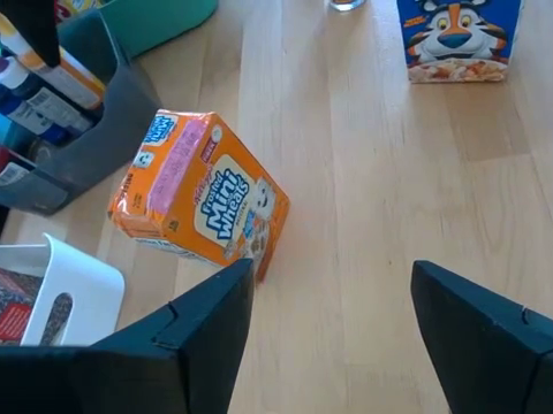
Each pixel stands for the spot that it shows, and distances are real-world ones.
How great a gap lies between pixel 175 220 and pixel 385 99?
21.0 cm

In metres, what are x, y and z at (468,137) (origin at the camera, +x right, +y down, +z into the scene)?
(0.145, -0.053, 0.273)

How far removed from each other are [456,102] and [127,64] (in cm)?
30.5

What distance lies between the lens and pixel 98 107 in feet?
1.398

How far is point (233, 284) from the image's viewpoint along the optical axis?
87mm

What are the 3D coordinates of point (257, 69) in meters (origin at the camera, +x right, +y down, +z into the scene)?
(-0.019, -0.142, 0.386)

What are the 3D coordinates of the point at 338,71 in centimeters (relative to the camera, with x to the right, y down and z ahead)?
(5.8, -12.6, 34.6)

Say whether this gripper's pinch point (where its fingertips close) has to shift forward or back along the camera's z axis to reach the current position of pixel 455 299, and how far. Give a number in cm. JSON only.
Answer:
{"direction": "back", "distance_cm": 3.1}

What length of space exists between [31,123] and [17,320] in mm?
224

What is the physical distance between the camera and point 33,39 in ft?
1.098

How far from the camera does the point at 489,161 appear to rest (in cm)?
25.9

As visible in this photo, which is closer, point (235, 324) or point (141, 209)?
point (235, 324)

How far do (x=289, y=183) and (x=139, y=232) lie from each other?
14.5 centimetres

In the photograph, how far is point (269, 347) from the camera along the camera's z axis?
0.266m

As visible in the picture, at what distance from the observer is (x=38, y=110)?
40.3cm

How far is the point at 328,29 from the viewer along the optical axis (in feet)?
1.223

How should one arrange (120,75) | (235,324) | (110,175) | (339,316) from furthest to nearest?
(110,175), (120,75), (339,316), (235,324)

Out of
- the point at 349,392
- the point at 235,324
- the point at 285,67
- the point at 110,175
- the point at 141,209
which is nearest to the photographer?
the point at 235,324

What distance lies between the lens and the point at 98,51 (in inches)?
17.30

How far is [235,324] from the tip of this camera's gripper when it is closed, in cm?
3.4

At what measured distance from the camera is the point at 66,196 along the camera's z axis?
0.400m

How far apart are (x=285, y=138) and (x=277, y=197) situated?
0.239ft

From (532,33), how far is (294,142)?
211 millimetres

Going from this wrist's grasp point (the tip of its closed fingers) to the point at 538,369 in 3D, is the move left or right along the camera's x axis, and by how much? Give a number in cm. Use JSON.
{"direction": "right", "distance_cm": 2.4}

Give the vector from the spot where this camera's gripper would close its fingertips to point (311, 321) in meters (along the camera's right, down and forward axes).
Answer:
(0.009, 0.061, 0.154)

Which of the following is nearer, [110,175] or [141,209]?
[141,209]
